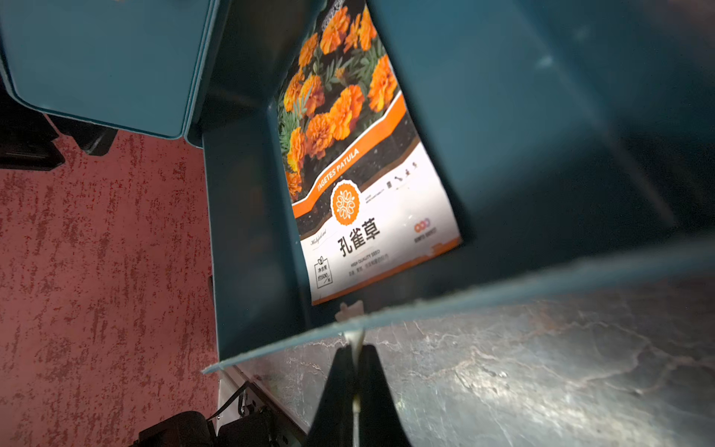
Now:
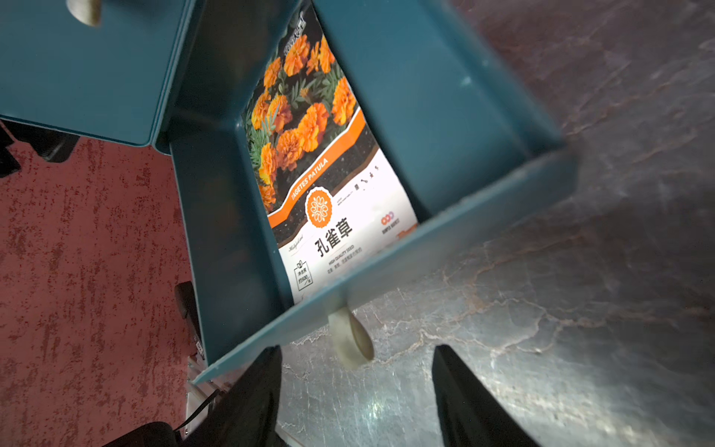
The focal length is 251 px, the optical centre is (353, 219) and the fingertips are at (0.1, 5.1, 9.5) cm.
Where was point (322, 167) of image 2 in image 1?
[352, 158]
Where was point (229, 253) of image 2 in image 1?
[252, 240]
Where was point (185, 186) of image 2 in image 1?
[211, 172]
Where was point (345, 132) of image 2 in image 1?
[381, 120]
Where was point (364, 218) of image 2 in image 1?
[394, 221]
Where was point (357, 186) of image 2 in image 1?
[390, 183]
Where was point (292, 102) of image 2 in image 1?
[326, 83]
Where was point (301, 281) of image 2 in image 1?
[321, 278]
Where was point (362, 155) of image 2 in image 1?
[399, 148]
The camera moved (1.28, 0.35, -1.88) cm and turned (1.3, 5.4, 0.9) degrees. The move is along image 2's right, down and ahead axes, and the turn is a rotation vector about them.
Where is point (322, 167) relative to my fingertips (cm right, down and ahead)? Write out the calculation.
Same point in image 1: (352, 158)
Lens distortion: small
With the camera's turn undone = (352, 158) rotated by (-1.3, -5.4, -0.9) degrees = (327, 164)
Parallax in x = 327 - 322 = 5 px, too small to triangulate
Depth: about 15.9 cm
Right of the camera: about -2.0 cm
Down from the camera: about -3.1 cm
Offset = (right, down, depth) - fingertips = (-2.0, -3.1, 15.9) - (0.1, 5.1, 9.5) = (-2.1, -8.2, 6.4) cm
Would the fingertips close on that exact spot? no
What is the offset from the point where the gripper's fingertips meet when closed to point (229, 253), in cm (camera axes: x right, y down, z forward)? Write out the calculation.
Same point in image 1: (252, 240)
Lens distortion: small
With the camera's turn undone = (252, 240) rotated by (-1.3, -5.4, -0.9) degrees = (223, 249)
Parallax in x = 223 - 229 = -6 px, too small to triangulate
Depth: about 18.1 cm
Right of the camera: about -9.0 cm
Down from the camera: about 2.3 cm
Offset = (right, down, depth) - fingertips = (-9.0, 2.3, 18.1) - (0.1, 5.1, 9.5) = (-9.1, -2.8, 8.6) cm
Would the fingertips close on that exact spot? no
